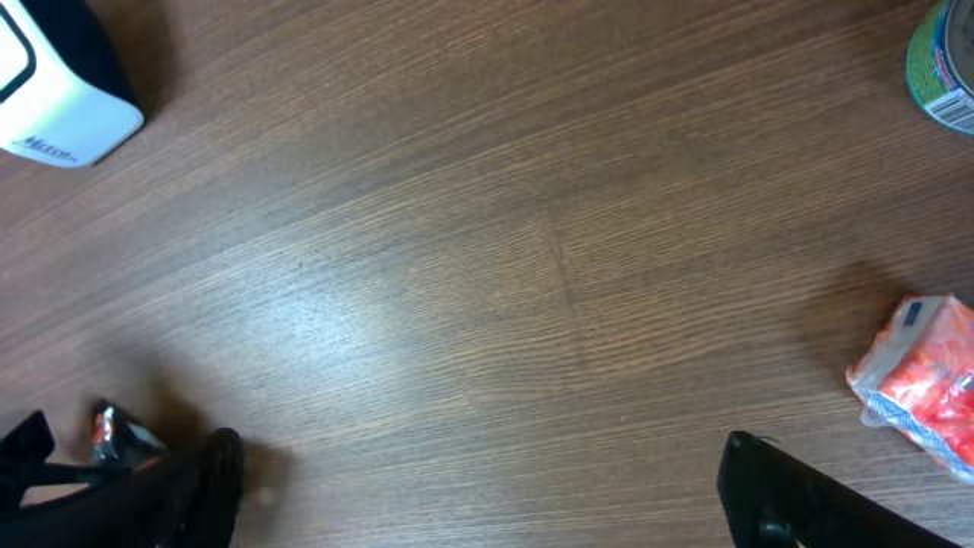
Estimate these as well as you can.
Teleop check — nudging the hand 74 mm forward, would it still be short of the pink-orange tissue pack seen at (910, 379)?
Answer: yes
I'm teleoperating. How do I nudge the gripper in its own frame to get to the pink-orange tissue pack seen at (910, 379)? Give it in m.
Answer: right: 0.178 m; down: 0.054 m; forward: 0.096 m
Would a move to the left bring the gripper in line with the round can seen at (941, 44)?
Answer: no
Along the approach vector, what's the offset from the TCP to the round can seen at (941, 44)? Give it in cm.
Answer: ~15.7 cm
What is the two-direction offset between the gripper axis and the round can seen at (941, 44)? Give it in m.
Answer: right: 0.192 m; up: 0.073 m
